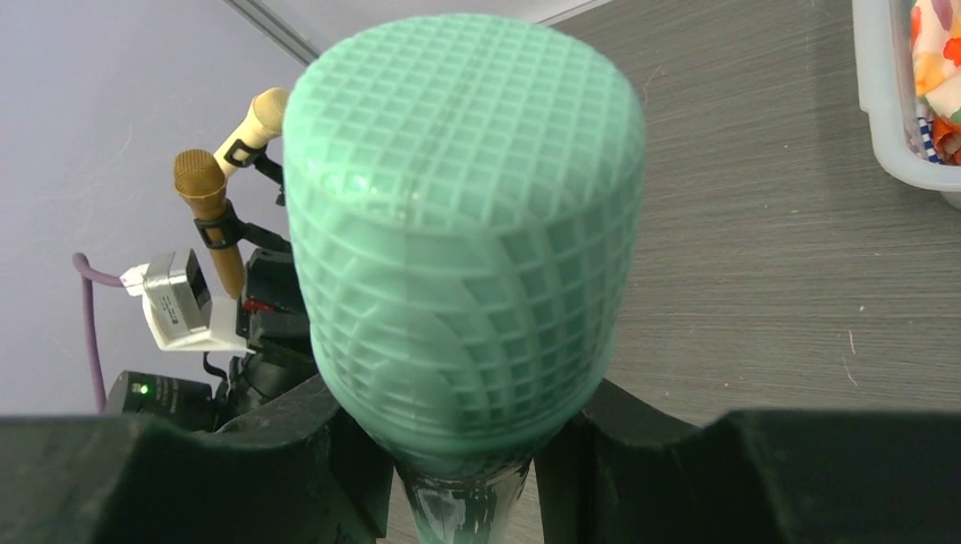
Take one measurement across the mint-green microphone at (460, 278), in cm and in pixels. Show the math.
Actual size ≈ 4.4 cm
Edges: (299, 278), (624, 278)
Apparent size = 624 - 299 = 325 px
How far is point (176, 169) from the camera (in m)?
0.482
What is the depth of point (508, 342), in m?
0.061
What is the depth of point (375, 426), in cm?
7.6
